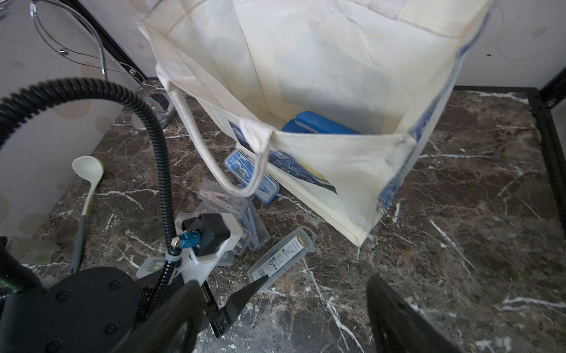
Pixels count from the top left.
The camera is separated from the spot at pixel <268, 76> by 40.6 cm.
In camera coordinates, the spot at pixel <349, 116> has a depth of 37.3 cm.
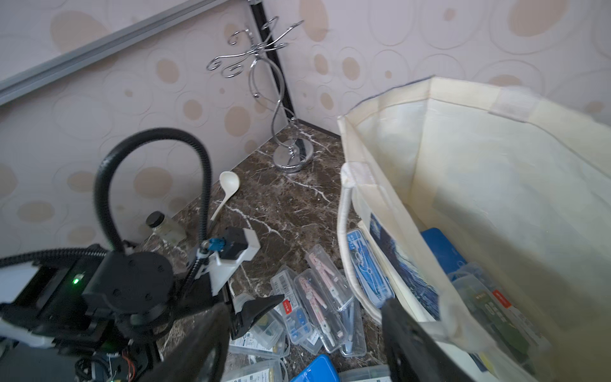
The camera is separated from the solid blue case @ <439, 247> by 40.7 cm.
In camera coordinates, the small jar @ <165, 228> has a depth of 57.4 cm.
